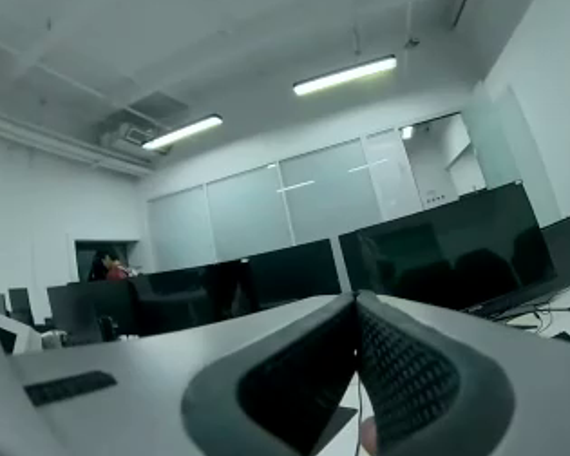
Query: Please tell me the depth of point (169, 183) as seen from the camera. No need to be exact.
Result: The depth is 422 centimetres.
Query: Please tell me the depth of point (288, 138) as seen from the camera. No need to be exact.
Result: The depth is 355 centimetres.
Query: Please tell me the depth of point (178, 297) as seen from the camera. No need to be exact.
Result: The depth is 108 centimetres.
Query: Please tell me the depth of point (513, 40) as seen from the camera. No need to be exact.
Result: The depth is 151 centimetres.
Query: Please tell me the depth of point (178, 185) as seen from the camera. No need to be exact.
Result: The depth is 416 centimetres.
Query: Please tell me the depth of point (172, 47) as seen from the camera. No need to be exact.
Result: The depth is 270 centimetres.
